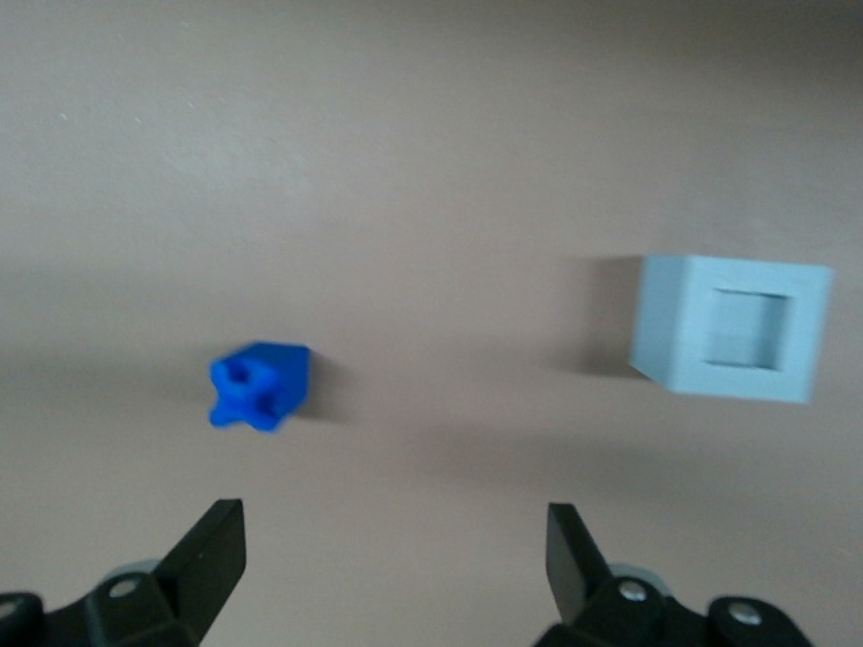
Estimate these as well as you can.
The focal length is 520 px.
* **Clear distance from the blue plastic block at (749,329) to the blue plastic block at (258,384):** 25.4 cm
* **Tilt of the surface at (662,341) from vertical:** 2 deg
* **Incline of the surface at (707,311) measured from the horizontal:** 5 deg
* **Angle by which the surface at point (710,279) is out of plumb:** 72 deg
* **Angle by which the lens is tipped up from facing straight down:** 8 deg
